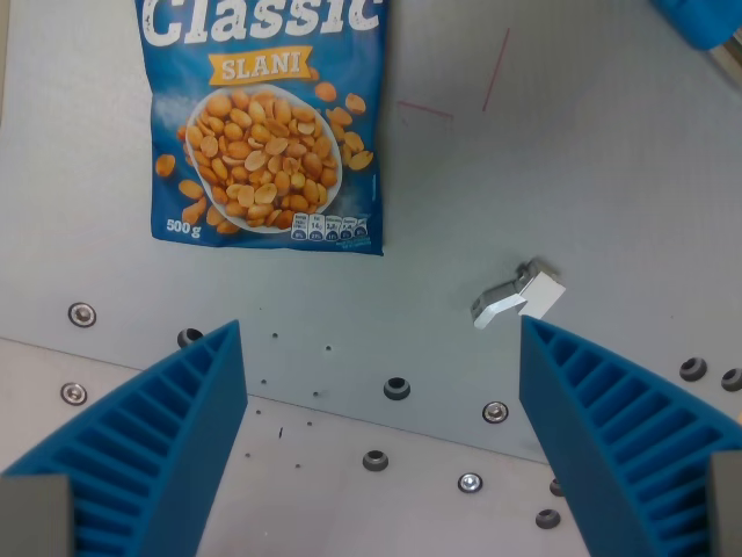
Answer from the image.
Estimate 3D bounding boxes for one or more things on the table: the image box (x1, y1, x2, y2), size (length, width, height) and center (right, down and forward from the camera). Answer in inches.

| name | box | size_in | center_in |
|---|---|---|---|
| small metal bracket | [471, 259, 566, 330] | [2.2, 1.1, 0.9] | [3.6, 0.4, 17.2] |

